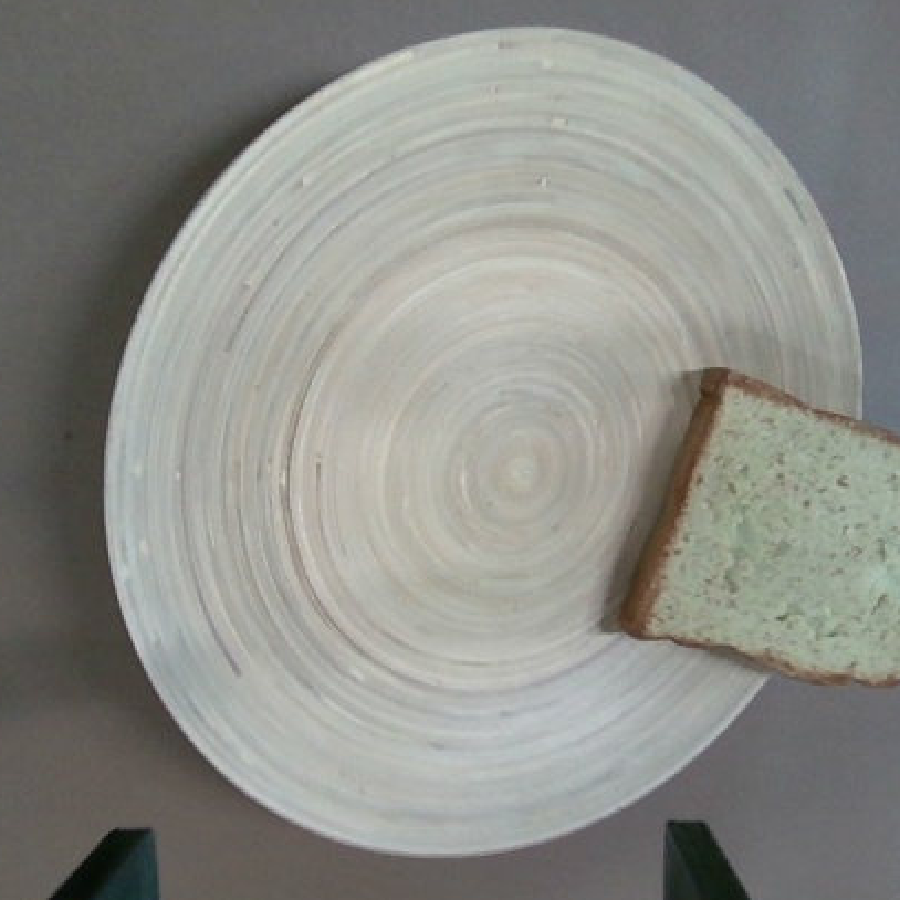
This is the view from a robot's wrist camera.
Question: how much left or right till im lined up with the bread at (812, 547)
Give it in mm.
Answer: right 154 mm

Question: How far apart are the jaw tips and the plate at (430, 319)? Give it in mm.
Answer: 197 mm

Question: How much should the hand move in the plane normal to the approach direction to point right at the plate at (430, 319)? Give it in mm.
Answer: left 4 mm, up 121 mm

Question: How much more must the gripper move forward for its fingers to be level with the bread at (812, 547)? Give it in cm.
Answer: 19.9 cm

